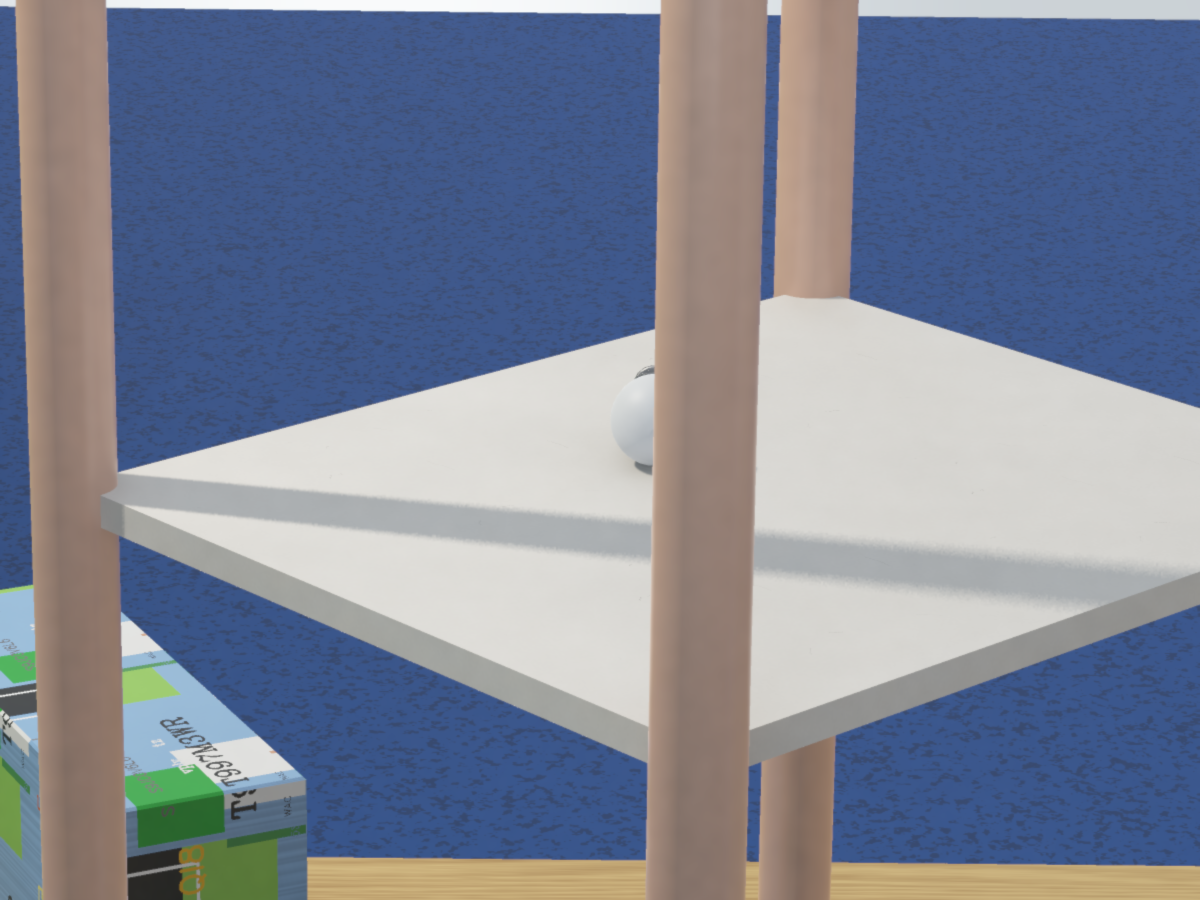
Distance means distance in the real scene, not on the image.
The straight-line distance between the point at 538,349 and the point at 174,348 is 348 millimetres.
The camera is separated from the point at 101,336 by 1048 millimetres.
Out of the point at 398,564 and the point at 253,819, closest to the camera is the point at 398,564.
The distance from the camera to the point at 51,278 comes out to 1039 millimetres.
